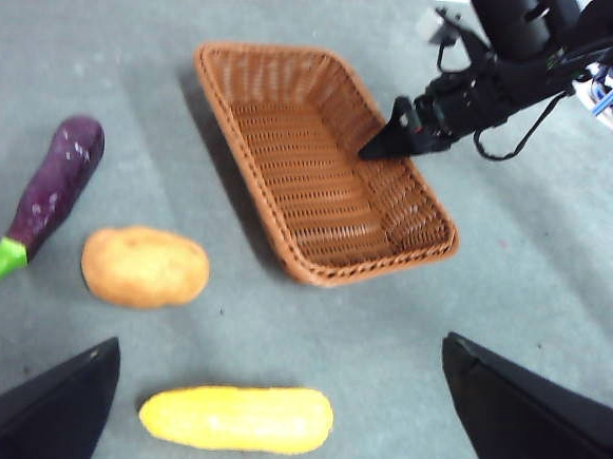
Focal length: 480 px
Query: Tell me the sideways distance I'd have to cover to line up with the purple eggplant.
Result: Left: 17.5 centimeters.
Query: Would a 40 centimeters advance of the TCP along its approach vector fall short of the brown potato? (Y/N)
Result: N.
Query: How far is it, along the gripper's heading, from the fingertips to the purple eggplant?
Result: About 24.9 centimeters.
Query: Along the line the hand is pointing, how far ahead of the fingertips does the yellow corn cob lie?
Result: About 14.5 centimeters.
Query: Please report the left/right offset of the brown wicker basket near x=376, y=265 from the gripper.
Result: Right: 7.9 centimeters.
Query: Gripper needs to go left or right to reach the brown potato?
Result: Left.
Query: Looking at this frame, should the TCP go left to align with the yellow corn cob? (Y/N)
Result: Y.
